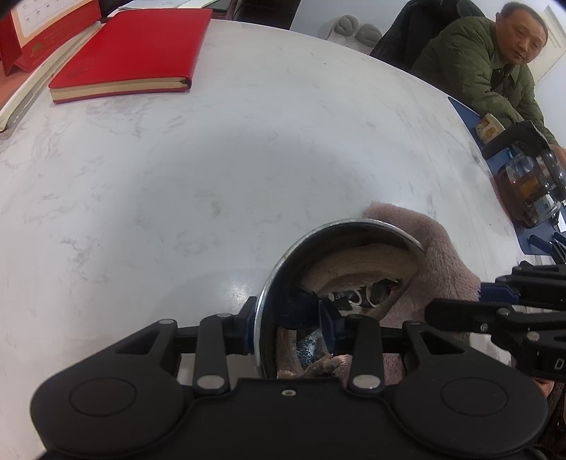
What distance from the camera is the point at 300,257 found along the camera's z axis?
0.427 feet

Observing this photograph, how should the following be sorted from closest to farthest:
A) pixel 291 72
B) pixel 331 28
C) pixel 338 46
pixel 291 72, pixel 338 46, pixel 331 28

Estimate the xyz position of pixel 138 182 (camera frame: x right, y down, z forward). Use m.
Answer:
(-0.119, -0.049, 0.181)

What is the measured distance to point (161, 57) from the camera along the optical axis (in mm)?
218

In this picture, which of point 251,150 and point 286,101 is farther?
point 286,101

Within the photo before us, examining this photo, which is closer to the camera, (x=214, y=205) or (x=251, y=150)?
(x=214, y=205)

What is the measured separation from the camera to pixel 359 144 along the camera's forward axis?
0.27m

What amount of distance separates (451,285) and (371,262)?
0.05 metres

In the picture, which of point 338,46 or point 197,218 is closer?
point 197,218

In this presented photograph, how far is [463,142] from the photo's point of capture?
1.262 feet

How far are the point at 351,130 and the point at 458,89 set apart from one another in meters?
0.68

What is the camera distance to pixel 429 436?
0.123ft

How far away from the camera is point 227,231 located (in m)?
0.19

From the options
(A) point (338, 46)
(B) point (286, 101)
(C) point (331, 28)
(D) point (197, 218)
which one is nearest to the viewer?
(D) point (197, 218)

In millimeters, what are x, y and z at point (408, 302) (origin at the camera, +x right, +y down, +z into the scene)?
(73, 36, 148)

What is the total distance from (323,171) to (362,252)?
114mm

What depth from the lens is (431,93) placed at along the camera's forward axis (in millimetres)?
434

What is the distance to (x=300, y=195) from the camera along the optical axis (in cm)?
21.9

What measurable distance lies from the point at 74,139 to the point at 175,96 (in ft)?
0.38

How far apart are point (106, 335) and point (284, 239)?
14.6cm

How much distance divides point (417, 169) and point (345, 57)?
0.846ft

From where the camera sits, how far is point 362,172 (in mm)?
255

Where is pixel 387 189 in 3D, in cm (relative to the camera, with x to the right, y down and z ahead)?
(10.3, -5.7, 25.7)
